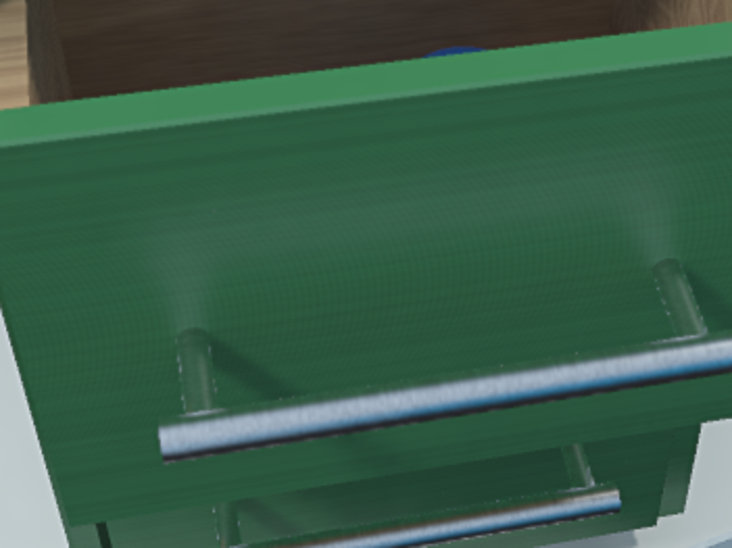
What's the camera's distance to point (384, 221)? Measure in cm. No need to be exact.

40 cm

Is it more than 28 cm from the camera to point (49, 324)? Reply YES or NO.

YES

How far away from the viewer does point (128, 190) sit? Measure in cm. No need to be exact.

37 cm

